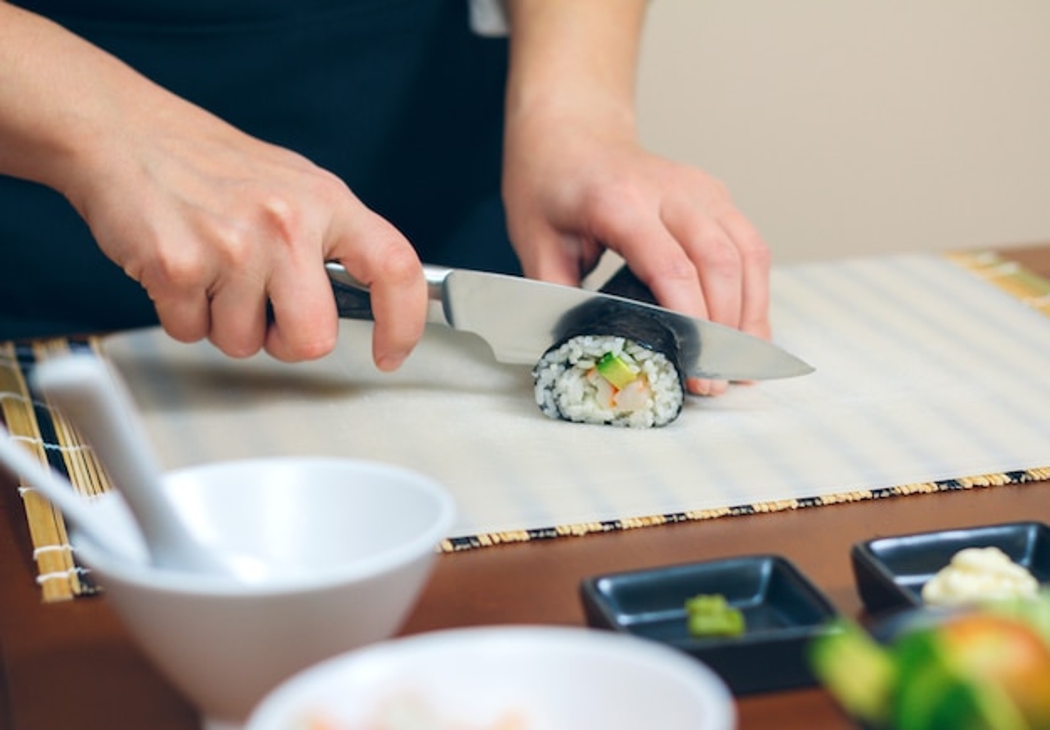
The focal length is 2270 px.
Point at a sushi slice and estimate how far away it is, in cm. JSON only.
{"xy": [613, 370], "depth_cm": 79.2}
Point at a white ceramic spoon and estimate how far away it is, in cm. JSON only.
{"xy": [133, 465], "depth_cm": 56.7}
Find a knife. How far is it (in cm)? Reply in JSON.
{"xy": [557, 307], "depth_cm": 80.8}
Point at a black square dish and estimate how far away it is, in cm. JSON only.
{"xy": [745, 589], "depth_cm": 62.9}
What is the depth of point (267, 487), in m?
0.61
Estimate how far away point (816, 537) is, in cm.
69.8
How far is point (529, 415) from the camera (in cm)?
80.9
